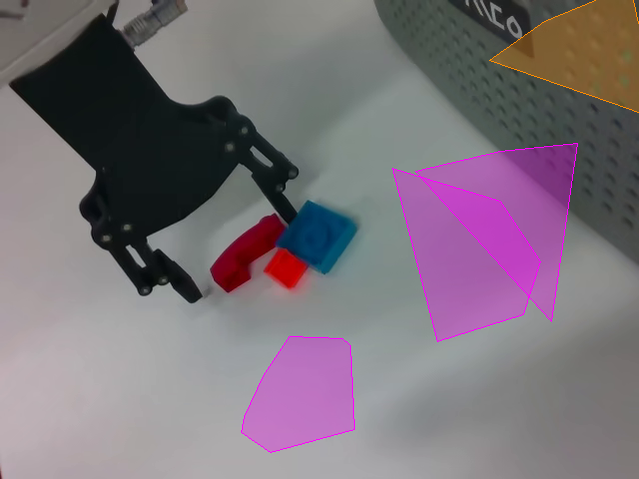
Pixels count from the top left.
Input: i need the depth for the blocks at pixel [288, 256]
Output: The blocks at pixel [288, 256] lies at roughly 320 mm from the camera.
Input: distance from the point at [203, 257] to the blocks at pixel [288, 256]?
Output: Between the point at [203, 257] and the blocks at pixel [288, 256], the distance is 64 mm.
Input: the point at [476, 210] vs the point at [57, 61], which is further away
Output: Comparing the point at [57, 61] and the point at [476, 210], the more distant object is the point at [476, 210].
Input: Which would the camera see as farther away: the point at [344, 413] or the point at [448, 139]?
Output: Checking the point at [344, 413] against the point at [448, 139], the farther from the camera turns out to be the point at [448, 139].
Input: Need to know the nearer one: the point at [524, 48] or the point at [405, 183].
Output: Of the point at [524, 48] and the point at [405, 183], nearest the camera position is the point at [524, 48].
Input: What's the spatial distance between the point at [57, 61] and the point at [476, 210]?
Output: The distance separating the point at [57, 61] and the point at [476, 210] is roughly 201 mm.
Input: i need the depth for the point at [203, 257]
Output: Seen from the camera, the point at [203, 257] lies at a depth of 357 mm.
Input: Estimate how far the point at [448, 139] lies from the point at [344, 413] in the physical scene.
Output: The point at [344, 413] and the point at [448, 139] sit about 158 mm from each other.
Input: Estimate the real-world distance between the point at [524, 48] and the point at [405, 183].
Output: The vector from the point at [524, 48] to the point at [405, 183] has a length of 119 mm.
